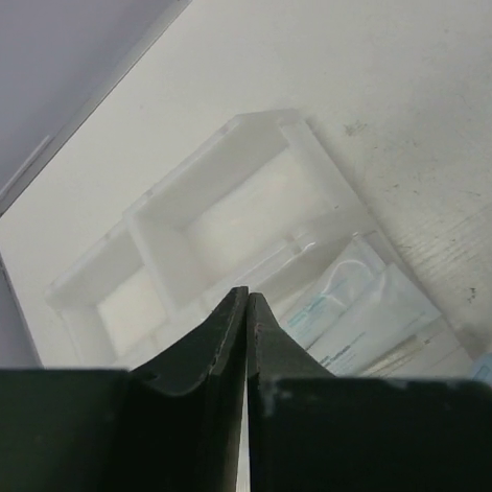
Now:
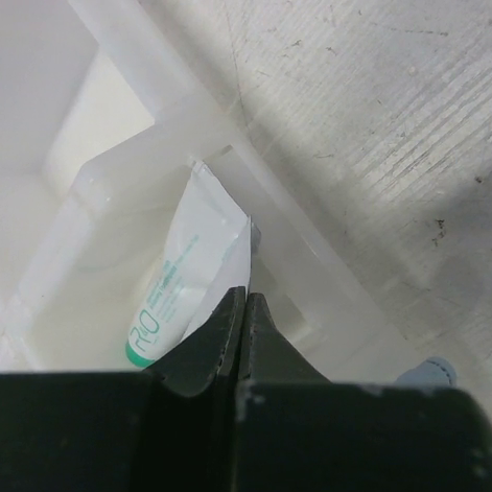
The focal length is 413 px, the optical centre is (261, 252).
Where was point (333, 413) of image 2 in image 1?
on the gripper
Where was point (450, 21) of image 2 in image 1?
[482, 190]
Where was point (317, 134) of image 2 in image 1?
[402, 234]
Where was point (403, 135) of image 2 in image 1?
[454, 240]
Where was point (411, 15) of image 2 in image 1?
[461, 183]
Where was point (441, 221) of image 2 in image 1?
[473, 289]
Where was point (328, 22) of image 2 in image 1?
[416, 179]
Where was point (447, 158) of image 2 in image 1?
[478, 254]
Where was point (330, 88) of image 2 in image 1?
[413, 211]
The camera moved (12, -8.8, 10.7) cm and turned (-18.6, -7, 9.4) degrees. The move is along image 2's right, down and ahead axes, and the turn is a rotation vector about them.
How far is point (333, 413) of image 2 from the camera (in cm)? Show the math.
Match in image 1: it moves with the camera, so can't triangulate
Estimated depth ≈ 3.1 cm
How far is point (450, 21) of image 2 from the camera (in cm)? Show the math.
Match in image 1: (482, 190)
Lens distortion: small
With the camera's turn undone = (482, 190) rotated by (18.6, 7, -9.4) degrees = (559, -22)
Parallax in x = 559 − 450 = 109 px
Pixels from centre = 559 − 261 = 298 px
Depth = (focal length × move right − pixels from centre × move ahead) ÷ parallax = (413 × 12 − 298 × 10.7) ÷ 109 = (4956 − 3188.6) ÷ 109 = 1767.4 ÷ 109 = 16.2 cm
